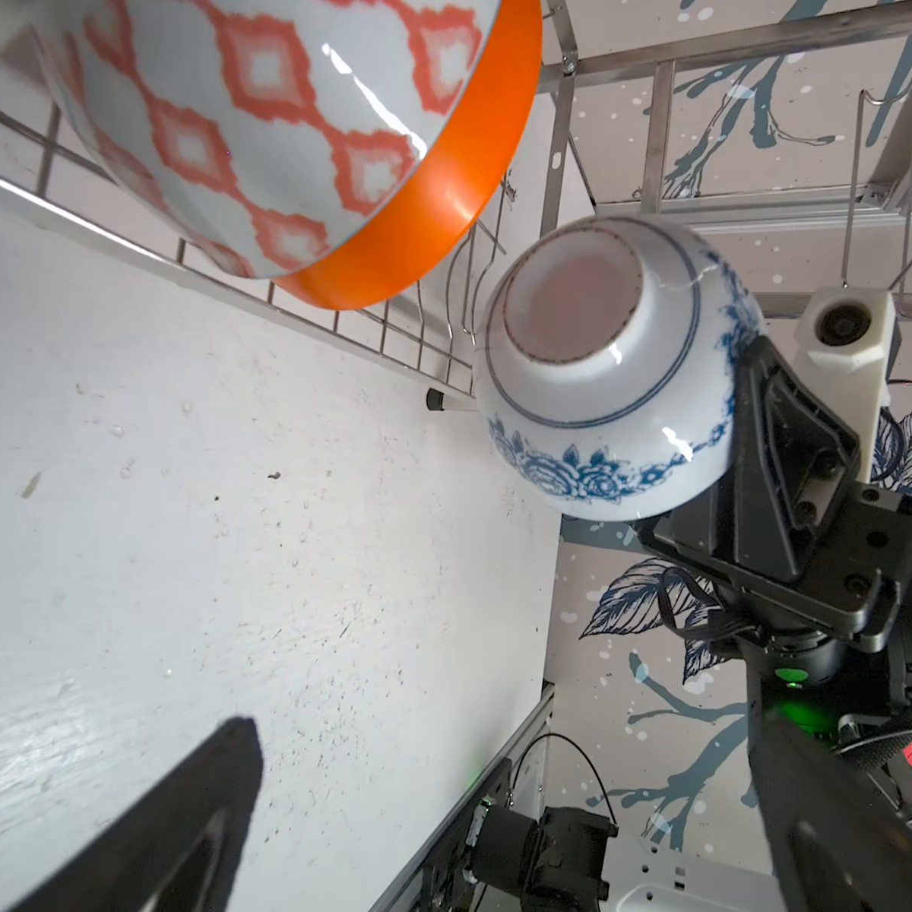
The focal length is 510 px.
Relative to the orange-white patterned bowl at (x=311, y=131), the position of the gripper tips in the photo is lower.
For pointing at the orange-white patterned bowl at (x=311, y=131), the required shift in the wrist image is up.
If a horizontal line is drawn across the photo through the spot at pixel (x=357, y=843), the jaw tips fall above it.
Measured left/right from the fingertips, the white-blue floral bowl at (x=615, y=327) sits 1.5 inches to the right.
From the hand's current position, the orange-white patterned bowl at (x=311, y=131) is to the left.
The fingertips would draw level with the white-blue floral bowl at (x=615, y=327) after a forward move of 3.9 inches.
